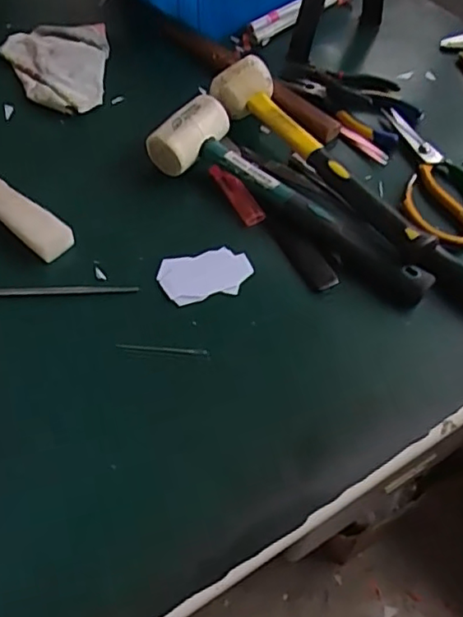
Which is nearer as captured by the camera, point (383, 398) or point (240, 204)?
point (383, 398)

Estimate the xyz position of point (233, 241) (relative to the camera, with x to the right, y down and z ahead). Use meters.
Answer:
(0.002, -0.061, 0.545)

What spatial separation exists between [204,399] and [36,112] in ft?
1.272

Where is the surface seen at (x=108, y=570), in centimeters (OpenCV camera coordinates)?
(-7.9, 16.6, 39.0)

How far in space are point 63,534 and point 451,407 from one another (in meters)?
0.289

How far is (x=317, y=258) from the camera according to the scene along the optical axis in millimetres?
527

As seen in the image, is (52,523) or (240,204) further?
(240,204)

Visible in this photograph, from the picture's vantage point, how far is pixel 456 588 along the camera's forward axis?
3.681ft

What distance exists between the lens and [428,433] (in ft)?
1.496

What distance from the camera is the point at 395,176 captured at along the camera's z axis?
1.953 feet

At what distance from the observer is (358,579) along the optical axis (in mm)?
1118

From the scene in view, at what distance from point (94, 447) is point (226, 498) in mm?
100

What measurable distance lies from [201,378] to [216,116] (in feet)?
0.846

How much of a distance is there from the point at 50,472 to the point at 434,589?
3.016 feet

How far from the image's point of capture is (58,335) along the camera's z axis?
48.3 centimetres

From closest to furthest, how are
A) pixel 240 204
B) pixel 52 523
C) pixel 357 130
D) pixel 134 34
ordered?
pixel 52 523 < pixel 240 204 < pixel 357 130 < pixel 134 34

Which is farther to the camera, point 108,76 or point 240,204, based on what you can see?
point 108,76

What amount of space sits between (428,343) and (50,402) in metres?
0.298

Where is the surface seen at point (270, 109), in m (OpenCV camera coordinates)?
(0.039, -0.197, 0.599)

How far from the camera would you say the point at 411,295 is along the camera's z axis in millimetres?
510

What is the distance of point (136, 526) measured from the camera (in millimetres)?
406

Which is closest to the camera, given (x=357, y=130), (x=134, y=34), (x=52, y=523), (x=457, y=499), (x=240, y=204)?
(x=52, y=523)

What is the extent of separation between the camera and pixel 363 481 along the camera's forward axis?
43.4cm
